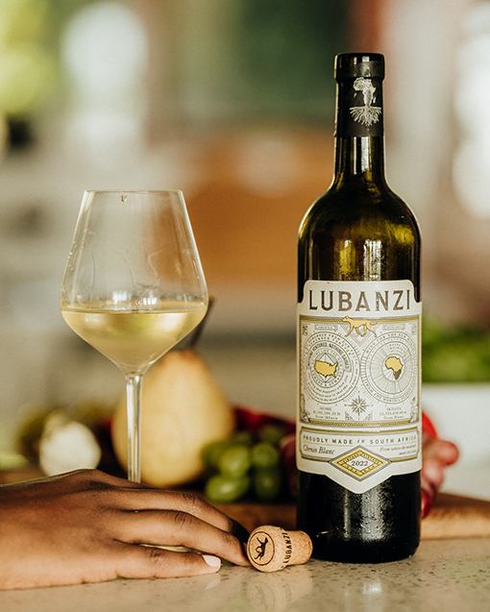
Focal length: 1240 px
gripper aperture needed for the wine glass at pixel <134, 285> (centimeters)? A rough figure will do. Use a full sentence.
The wine glass at pixel <134, 285> is approximately 9 cm in width.

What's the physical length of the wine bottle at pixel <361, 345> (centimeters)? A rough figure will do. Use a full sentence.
The true length of the wine bottle at pixel <361, 345>, not its pixel size, is 30 cm.

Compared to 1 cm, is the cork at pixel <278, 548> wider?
yes

